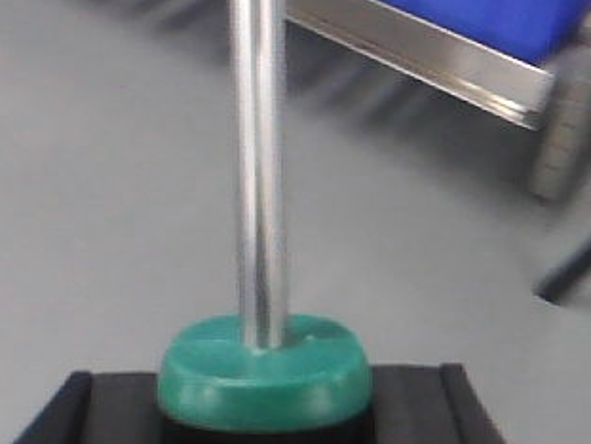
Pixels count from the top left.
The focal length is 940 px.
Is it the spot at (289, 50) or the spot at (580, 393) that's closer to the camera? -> spot at (580, 393)
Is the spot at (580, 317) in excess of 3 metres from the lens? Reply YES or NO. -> NO
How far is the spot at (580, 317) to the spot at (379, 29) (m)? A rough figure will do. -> 0.6
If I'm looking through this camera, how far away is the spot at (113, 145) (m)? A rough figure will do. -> 1.7
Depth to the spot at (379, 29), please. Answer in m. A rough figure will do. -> 1.5
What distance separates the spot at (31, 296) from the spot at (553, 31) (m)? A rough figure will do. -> 0.9
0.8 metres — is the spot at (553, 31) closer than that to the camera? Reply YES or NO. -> NO
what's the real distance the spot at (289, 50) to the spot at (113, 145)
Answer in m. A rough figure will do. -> 0.4
